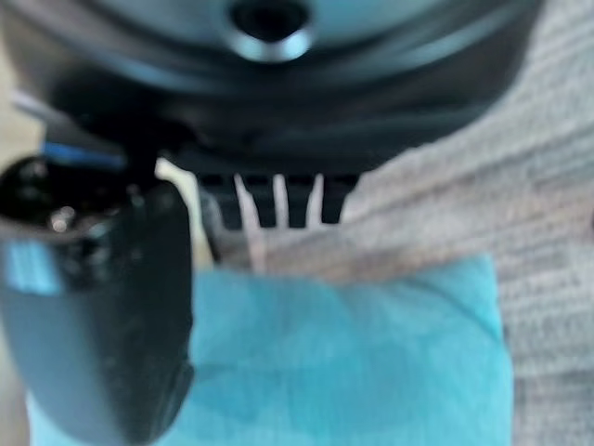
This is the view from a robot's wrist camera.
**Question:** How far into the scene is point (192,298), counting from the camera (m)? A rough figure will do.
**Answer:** 0.09 m

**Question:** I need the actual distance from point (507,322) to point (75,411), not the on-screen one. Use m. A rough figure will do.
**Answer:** 0.30 m

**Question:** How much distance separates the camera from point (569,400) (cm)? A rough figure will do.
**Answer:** 23 cm

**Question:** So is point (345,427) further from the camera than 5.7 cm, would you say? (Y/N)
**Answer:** Y

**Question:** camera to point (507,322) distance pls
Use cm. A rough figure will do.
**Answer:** 25 cm

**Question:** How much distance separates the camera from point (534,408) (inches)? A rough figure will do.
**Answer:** 9 in

